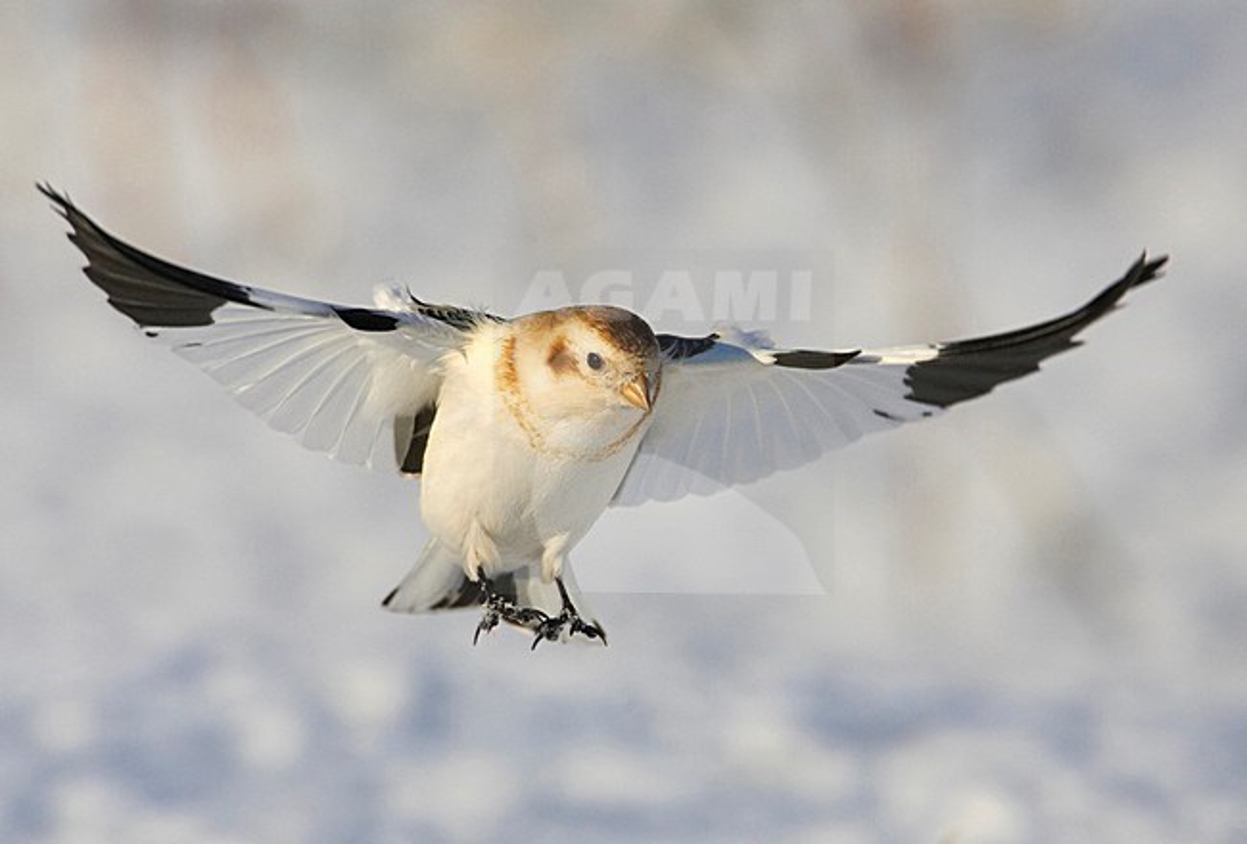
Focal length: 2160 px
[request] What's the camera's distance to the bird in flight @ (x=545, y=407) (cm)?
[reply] Its depth is about 56.1 centimeters.
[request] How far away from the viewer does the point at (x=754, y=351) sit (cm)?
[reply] Estimated at 58.1 centimeters.
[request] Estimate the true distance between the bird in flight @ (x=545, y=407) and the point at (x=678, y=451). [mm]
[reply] They're about 75 millimeters apart.
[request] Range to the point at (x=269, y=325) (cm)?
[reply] Roughly 55.5 centimeters.
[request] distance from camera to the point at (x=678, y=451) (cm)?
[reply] I'd say 62.5 centimeters.
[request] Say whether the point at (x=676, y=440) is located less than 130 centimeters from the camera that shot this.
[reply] Yes
